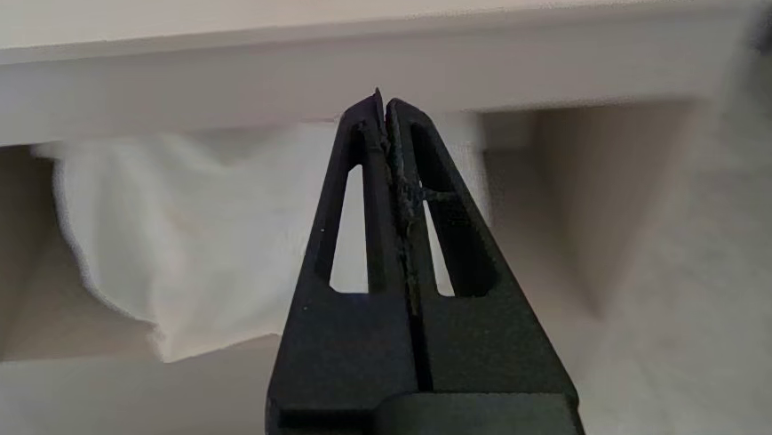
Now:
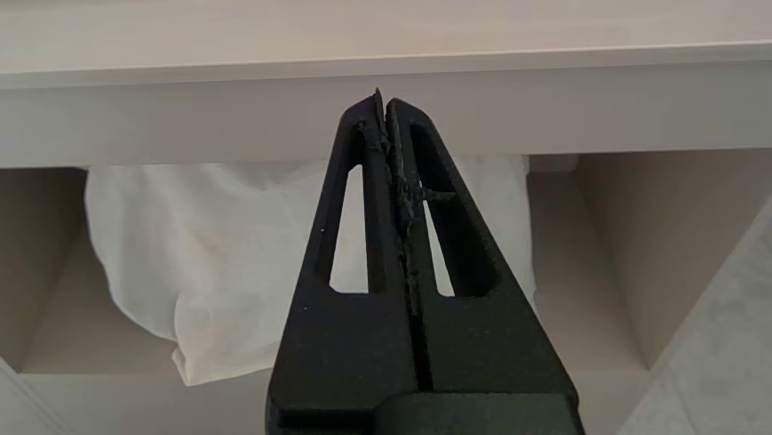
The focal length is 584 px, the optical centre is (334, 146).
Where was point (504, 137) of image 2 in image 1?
[444, 94]
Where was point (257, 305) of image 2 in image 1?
[230, 280]
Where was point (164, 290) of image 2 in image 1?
[140, 271]
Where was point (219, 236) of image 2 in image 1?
[190, 213]
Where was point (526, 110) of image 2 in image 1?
[461, 67]
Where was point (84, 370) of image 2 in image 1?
[65, 354]
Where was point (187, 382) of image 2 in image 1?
[164, 359]
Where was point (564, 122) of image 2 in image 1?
[496, 77]
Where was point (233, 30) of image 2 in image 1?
[193, 5]
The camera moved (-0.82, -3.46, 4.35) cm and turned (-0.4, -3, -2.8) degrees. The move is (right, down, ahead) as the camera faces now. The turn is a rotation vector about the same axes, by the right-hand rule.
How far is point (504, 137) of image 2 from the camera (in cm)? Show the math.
In image 1: (444, 94)
Lens distortion: small
Without the rotation = (444, 94) rotated by (0.4, 3, 2.8) degrees = (479, 96)
Parallax in y = 96 - 137 = -41 px
Pixels from centre = 96 - 146 = -50 px
Depth = (focal length × move down - pixels from centre × move ahead) / parallax = (584 × (-3.46) - (-50) × 4.35) / (-41) = (-2020.64 - (-217.5)) / (-41) = -1803.14 / (-41) = 44.0 cm
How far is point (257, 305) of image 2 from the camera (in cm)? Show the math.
In image 1: (230, 280)
Lens distortion: small
Without the rotation = (230, 280) rotated by (0.4, 3, 2.8) degrees = (255, 270)
Parallax in y = 270 - 305 = -35 px
Pixels from centre = 270 - 146 = 124 px
Depth = (focal length × move down - pixels from centre × move ahead) / parallax = (584 × (-3.46) - 124 × 4.35) / (-35) = (-2020.64 - 539.4) / (-35) = -2560.04 / (-35) = 73.1 cm
